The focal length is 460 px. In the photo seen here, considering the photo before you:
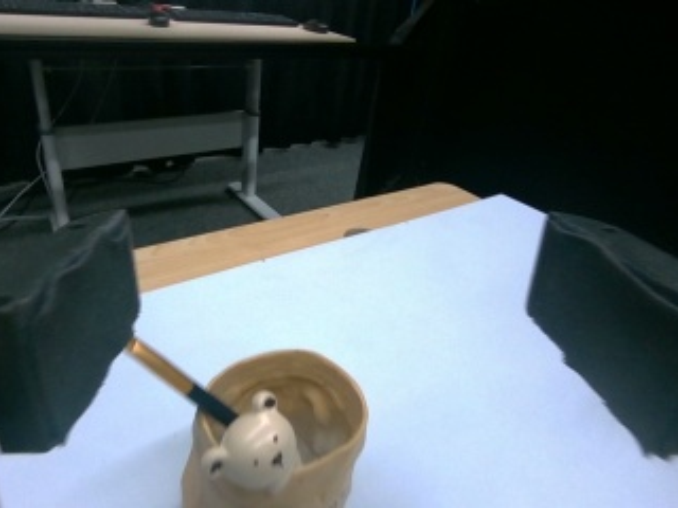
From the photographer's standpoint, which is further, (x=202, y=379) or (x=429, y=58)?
(x=429, y=58)

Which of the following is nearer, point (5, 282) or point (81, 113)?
point (5, 282)

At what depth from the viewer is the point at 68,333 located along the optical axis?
0.069 m

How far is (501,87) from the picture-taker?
1204mm

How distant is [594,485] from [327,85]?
253.9 centimetres

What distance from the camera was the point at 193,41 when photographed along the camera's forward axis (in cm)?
103.7

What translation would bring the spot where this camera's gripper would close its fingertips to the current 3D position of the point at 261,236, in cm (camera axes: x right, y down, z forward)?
(-8.4, -1.6, 41.2)

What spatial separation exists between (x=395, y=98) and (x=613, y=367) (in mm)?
1503

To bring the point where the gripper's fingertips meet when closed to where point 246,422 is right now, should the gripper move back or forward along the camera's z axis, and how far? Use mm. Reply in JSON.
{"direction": "forward", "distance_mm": 58}

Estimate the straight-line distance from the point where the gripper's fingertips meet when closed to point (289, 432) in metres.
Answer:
0.094

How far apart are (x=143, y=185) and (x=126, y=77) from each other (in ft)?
1.543

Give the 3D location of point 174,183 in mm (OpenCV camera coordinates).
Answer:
(-771, -333, 2099)

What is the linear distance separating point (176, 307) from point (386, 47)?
1269 millimetres

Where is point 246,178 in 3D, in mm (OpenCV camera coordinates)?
(-402, -326, 1969)

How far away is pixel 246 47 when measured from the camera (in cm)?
113.9

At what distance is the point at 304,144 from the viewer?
9.185 ft

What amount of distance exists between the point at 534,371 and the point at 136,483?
0.294 meters

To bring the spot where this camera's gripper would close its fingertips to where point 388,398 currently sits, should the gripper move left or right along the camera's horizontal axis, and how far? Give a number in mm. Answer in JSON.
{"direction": "right", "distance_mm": 38}

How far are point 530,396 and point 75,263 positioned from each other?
34.4 centimetres

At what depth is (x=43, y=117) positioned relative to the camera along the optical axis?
1.340 m

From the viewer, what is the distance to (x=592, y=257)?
0.278 feet

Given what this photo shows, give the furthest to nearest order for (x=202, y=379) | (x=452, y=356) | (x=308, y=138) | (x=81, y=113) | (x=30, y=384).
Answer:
1. (x=308, y=138)
2. (x=81, y=113)
3. (x=452, y=356)
4. (x=202, y=379)
5. (x=30, y=384)

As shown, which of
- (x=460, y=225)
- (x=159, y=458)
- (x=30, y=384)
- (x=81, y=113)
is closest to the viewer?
(x=30, y=384)

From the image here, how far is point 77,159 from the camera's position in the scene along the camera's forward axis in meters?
1.514

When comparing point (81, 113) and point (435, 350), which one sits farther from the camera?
point (81, 113)

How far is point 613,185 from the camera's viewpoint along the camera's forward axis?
3.128ft

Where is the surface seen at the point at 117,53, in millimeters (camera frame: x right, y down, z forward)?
(-470, -426, 936)
